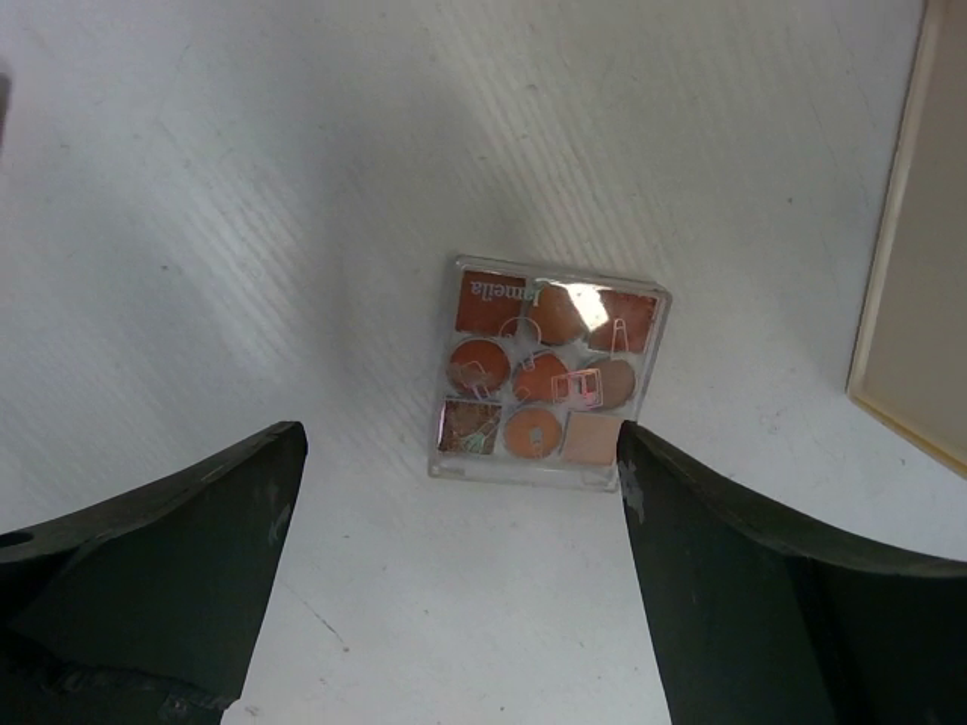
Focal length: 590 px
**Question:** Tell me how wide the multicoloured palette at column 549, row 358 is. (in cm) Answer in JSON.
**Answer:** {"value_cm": 6.5}

